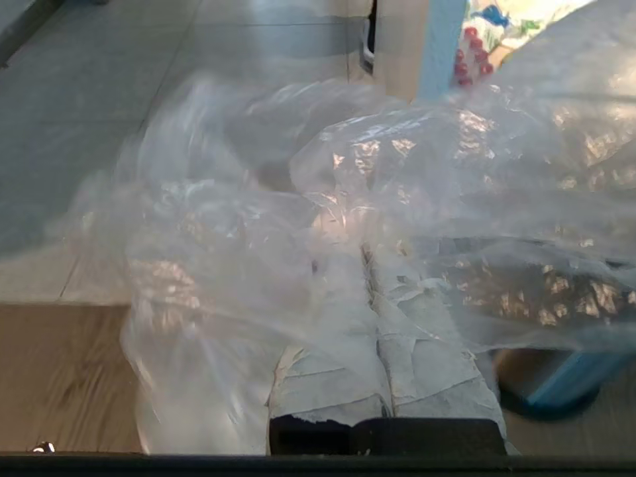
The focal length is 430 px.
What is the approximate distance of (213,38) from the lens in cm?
162.3

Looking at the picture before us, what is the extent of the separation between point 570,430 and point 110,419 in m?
0.789

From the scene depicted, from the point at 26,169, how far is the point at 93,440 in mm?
811

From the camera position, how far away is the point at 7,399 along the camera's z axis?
77.1 centimetres

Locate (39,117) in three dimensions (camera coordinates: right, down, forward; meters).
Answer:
(-0.864, -0.375, 1.326)

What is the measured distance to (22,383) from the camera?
0.788 metres

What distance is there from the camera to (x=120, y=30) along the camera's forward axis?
5.550 feet

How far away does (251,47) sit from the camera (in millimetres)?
1576

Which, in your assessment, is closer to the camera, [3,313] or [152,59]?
[3,313]

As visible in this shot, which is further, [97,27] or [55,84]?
[97,27]

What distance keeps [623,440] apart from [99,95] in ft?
5.313

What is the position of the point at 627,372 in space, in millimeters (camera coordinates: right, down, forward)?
(564, 245, 764)

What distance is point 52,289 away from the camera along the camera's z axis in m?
0.917

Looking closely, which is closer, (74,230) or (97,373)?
(97,373)

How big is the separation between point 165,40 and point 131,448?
1.457 metres

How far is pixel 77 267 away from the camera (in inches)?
37.59

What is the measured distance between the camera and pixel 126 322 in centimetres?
84.7

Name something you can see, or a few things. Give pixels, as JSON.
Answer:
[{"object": "bag", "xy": [428, 192]}]
